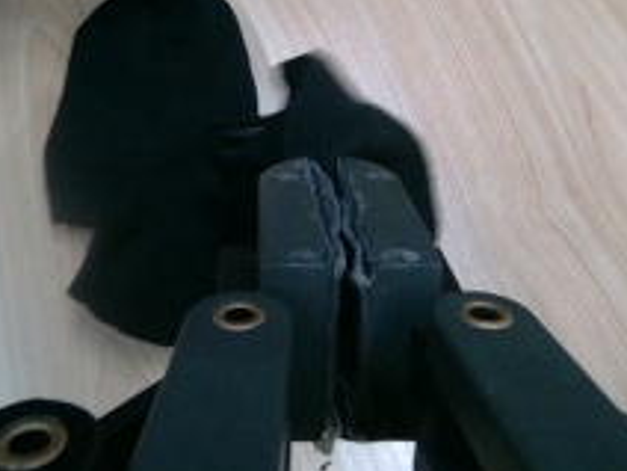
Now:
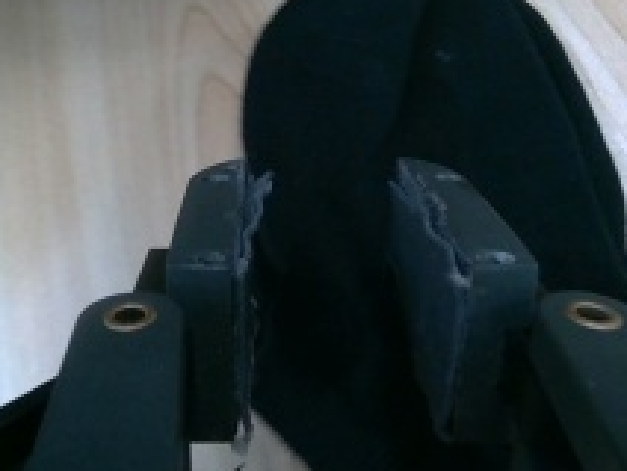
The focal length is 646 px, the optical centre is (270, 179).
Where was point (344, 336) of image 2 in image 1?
[104, 172]
